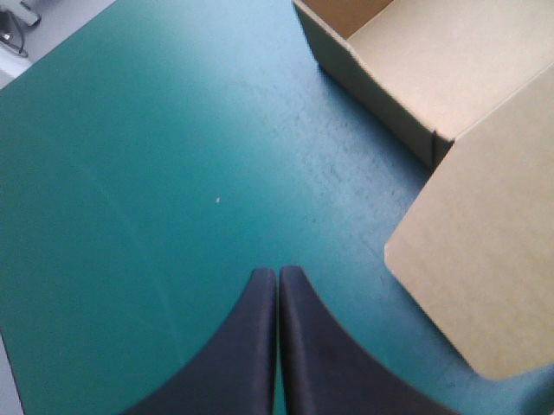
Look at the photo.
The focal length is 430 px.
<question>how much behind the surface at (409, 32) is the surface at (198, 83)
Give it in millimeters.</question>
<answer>around 75mm</answer>
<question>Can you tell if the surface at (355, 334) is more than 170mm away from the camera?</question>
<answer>yes</answer>
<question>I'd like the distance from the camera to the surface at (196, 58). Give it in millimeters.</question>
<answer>around 539mm</answer>
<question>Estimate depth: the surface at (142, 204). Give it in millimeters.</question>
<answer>around 499mm</answer>
